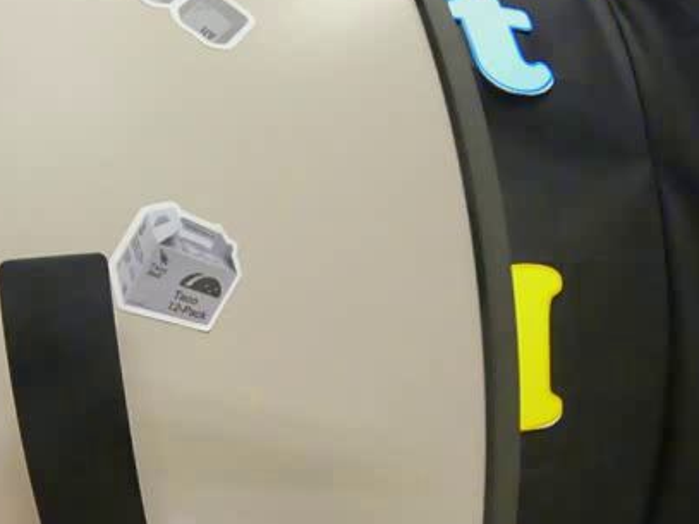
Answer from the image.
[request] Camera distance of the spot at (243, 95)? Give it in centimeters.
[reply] 26 cm.
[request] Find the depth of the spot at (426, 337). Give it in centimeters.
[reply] 27 cm.
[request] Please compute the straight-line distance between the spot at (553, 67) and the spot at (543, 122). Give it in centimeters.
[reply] 15 cm.
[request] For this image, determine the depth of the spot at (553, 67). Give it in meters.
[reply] 0.99 m.
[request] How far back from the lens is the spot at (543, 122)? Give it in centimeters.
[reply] 97 cm.
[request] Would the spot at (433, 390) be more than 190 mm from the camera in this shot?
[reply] Yes.
